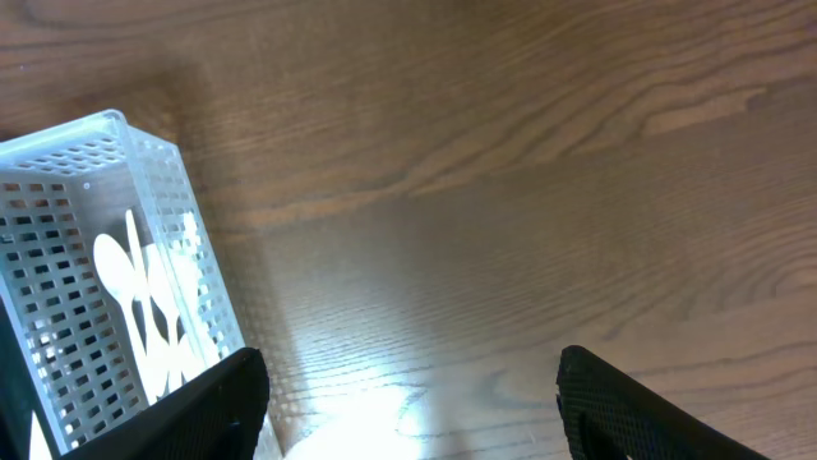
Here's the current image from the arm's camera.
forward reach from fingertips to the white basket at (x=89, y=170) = 27.9 centimetres
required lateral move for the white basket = Left
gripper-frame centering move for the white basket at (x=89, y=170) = Left: 28.2 centimetres; down: 3.4 centimetres
